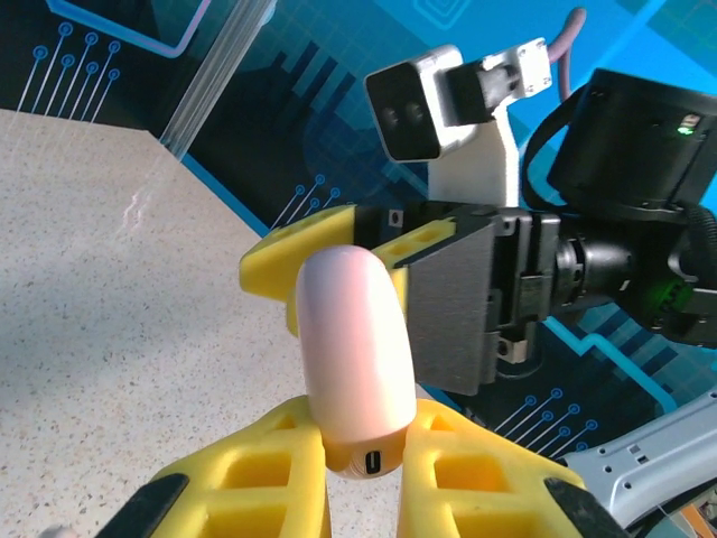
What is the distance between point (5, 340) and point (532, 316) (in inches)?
14.76

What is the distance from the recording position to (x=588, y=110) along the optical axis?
0.654 ft

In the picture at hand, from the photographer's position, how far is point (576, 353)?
68.5cm

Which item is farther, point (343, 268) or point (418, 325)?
point (418, 325)

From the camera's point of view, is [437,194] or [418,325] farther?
[437,194]

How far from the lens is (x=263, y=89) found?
30.44 inches

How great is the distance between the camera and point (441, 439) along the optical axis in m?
0.073

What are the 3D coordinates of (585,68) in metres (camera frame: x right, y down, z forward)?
(0.323, -0.284, 0.615)

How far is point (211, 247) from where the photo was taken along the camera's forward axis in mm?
623

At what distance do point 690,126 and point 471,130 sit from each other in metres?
0.094

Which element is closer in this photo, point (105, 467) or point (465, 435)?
point (465, 435)

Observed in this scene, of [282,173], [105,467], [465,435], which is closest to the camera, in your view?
[465,435]

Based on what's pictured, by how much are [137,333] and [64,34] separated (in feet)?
1.364

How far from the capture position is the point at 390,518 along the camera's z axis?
44.2 centimetres

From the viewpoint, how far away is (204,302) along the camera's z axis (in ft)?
1.698

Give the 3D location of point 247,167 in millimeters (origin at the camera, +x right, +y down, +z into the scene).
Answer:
(-208, -188, 813)

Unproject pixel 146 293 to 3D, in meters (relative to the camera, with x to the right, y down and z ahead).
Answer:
(-0.228, 0.027, 0.467)

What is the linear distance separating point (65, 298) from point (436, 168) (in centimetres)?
36.5

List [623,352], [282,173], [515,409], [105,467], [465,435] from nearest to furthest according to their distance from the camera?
1. [465,435]
2. [105,467]
3. [623,352]
4. [515,409]
5. [282,173]

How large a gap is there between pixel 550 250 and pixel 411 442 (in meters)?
0.117

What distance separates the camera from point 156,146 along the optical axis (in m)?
0.754

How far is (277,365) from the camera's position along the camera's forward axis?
1.691ft

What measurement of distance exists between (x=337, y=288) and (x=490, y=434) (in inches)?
1.46
